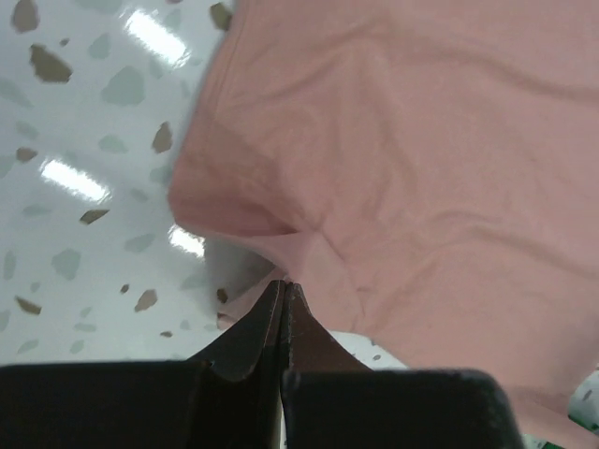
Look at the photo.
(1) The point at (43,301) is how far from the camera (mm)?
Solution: Its depth is about 246mm.
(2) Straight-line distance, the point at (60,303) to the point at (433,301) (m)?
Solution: Around 0.323m.
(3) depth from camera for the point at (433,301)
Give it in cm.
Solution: 36.9cm.
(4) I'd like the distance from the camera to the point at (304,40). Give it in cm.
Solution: Close to 25.3cm.
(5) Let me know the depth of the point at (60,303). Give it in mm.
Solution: Estimated at 250mm.
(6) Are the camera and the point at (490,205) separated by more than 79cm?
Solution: no
